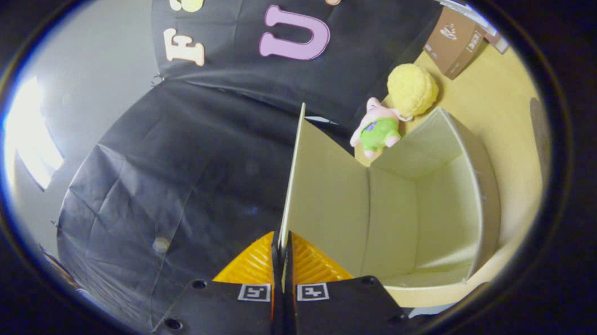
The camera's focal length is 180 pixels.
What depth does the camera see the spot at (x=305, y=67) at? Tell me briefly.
Estimated at 0.764 m.
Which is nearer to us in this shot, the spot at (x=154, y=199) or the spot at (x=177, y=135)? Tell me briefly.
Should be the spot at (x=154, y=199).
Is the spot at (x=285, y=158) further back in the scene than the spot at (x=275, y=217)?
Yes.
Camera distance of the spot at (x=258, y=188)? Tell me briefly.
Maybe 0.720 m.
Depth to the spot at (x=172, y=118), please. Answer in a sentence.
I'd say 0.768 m.
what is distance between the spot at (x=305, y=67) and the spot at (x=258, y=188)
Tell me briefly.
Just about 0.680 m.
